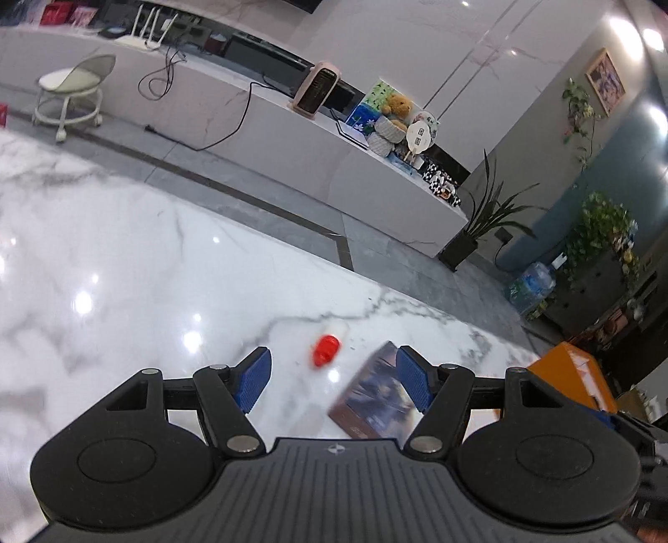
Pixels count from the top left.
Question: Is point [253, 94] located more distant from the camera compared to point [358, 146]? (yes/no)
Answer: No.

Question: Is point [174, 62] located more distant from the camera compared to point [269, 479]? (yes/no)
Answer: Yes.

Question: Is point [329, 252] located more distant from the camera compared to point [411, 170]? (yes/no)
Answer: No.

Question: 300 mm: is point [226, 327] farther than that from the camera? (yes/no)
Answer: No.

